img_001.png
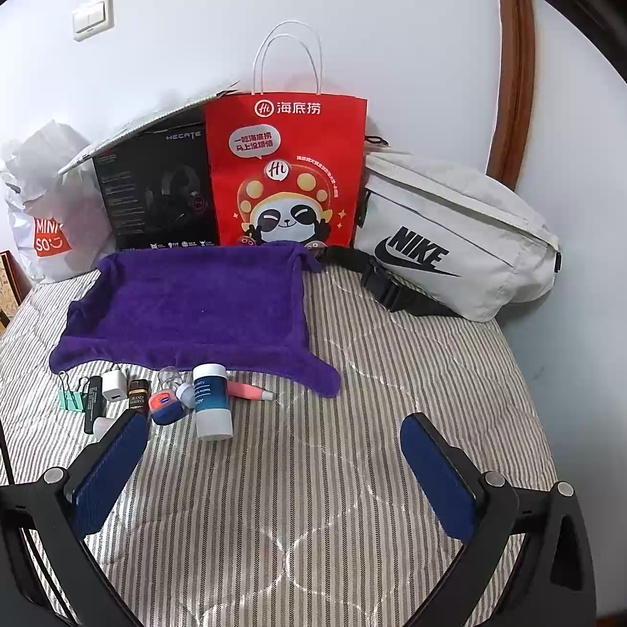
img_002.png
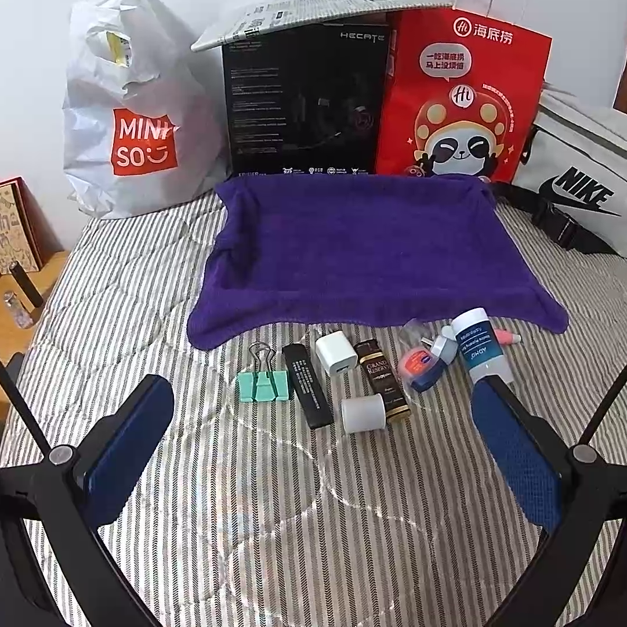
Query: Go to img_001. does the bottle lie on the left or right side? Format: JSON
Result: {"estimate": "left"}
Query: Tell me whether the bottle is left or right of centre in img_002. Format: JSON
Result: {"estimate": "right"}
